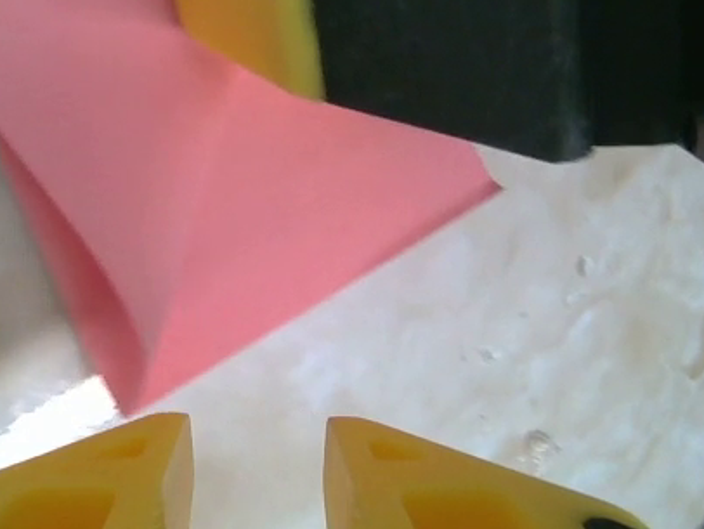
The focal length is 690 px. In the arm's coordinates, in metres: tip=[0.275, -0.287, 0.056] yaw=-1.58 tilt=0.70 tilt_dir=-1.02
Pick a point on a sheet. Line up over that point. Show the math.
Sheet: at (214, 176)
Where the gripper would land: (130, 361)
Error right in the image ≈ 0.018 m
Error up in the image ≈ 0.034 m
Image right, in the arm's axes = (cos(yaw), sin(yaw)) = (cos(-1.58), sin(-1.58)) = (-0.009, -1.000)
Image up, in the arm's axes = (-sin(yaw), cos(yaw)) = (1.000, -0.009)
Move = error right * image right + error up * image up = 0.018 * (-0.009, -1.000) + 0.034 * (1.000, -0.009) = (0.034, -0.018) m
Target = tip + move = (0.275, -0.287) + (0.034, -0.018) = (0.309, -0.305) m
Length of the move = sqrt(0.034^2 + (-0.018)^2) = 0.038 m
Lined up before the move (within 0.02 m)? 0.038 >= 0.02, so no
